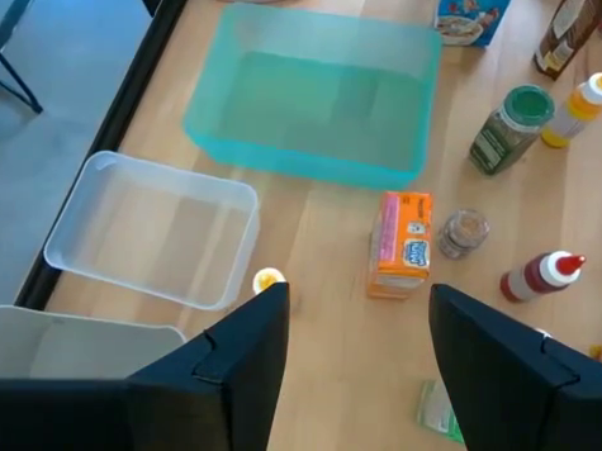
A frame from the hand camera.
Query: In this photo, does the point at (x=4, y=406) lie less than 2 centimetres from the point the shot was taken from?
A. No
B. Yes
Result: A
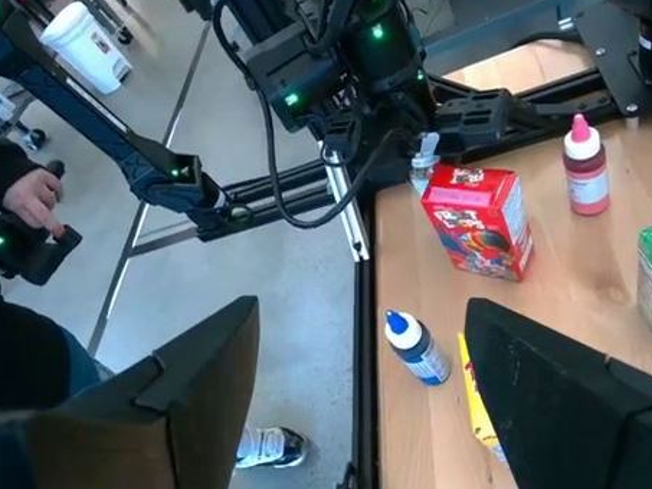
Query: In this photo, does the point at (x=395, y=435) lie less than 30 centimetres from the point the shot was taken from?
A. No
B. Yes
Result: A
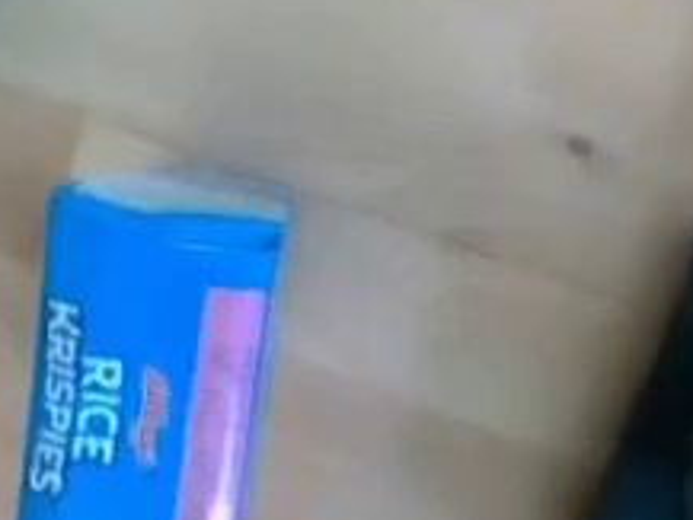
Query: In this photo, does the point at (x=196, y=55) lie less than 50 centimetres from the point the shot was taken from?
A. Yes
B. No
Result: A
